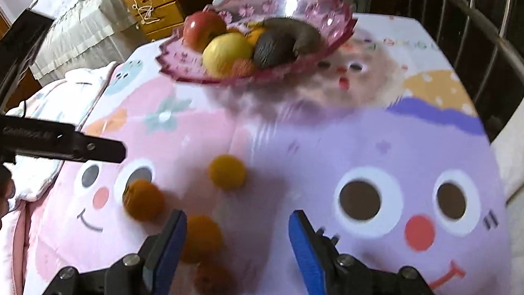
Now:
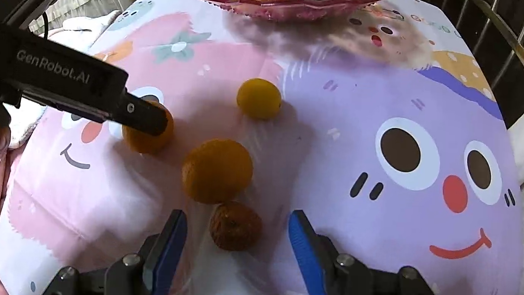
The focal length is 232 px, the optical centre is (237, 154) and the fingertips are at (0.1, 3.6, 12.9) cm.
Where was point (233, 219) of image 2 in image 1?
[207, 277]
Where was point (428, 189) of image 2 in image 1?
[388, 234]
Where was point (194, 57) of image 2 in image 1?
[177, 128]
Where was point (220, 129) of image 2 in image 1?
[201, 198]
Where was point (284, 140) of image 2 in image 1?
[252, 205]
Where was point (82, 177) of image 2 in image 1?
[98, 239]
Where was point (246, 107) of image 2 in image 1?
[217, 182]
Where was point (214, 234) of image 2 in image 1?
[197, 286]
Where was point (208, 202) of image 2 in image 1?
[191, 262]
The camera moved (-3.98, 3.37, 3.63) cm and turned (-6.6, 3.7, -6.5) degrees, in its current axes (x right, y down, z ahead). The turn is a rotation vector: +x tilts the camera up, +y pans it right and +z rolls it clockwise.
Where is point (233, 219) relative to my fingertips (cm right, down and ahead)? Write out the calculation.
Match in image 1: (207, 277)
Lens distortion: too large to triangulate
Depth by eye ≈ 12.7 cm
Right of the camera = (x - centre x) · depth / focal length = (233 - 237) · 12.7 / 232 = -0.2 cm
Down from the camera = (y - centre y) · depth / focal length = (219 - 154) · 12.7 / 232 = 3.6 cm
From the fingertips = (right, down, depth) - fingertips = (-0.2, 3.6, 12.7) - (0.1, 3.6, 12.9) = (-0.3, 0.0, -0.2) cm
Would closing now pinch that exact spot? yes
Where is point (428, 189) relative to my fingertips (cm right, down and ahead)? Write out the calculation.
Match in image 1: (388, 234)
Lens distortion: too large to triangulate
Depth by eye ≈ 13.2 cm
Right of the camera ≈ 14.7 cm
Down from the camera ≈ 2.7 cm
From the fingertips = (right, down, depth) - fingertips = (14.7, 2.7, 13.2) - (0.1, 3.6, 12.9) = (14.6, -0.9, 0.3) cm
Would closing now pinch that exact spot? no
